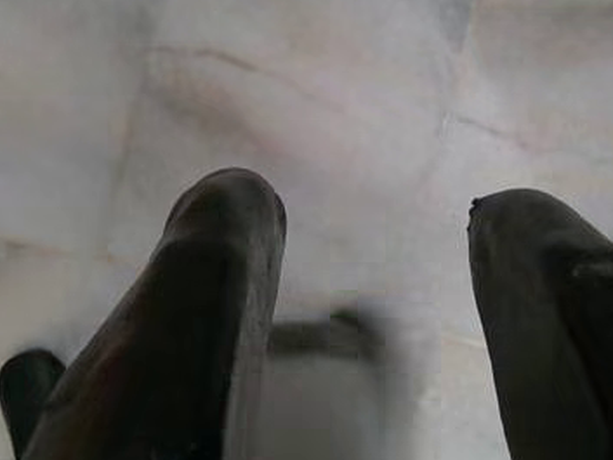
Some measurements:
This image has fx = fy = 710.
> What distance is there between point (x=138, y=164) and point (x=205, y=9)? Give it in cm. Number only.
16.0
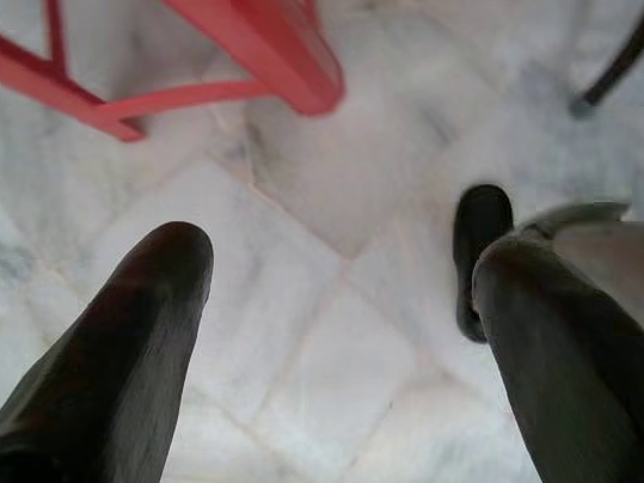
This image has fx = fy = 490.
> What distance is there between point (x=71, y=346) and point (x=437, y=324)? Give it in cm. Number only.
60.9
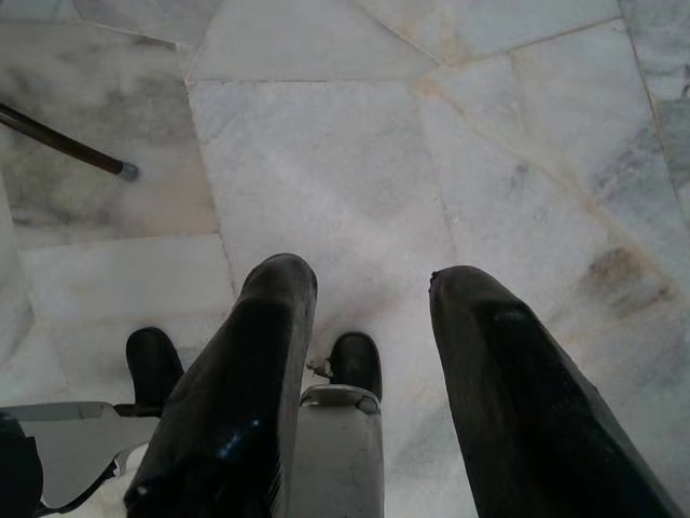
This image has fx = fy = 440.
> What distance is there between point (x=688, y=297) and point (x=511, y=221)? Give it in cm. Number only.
28.4
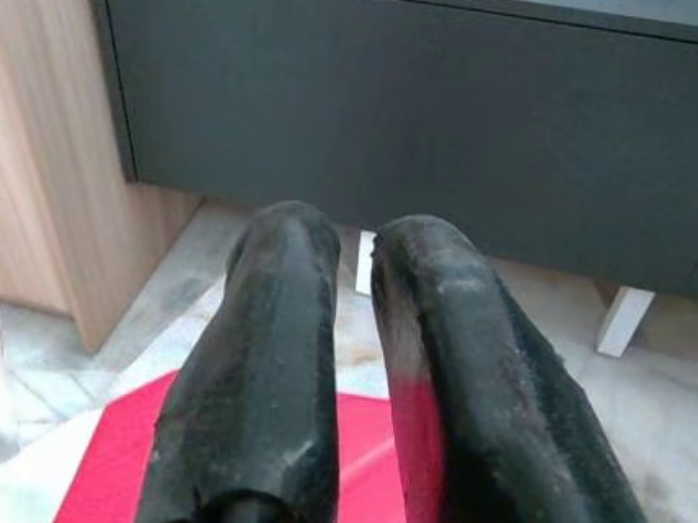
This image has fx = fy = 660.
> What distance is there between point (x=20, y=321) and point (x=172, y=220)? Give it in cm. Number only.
29.4
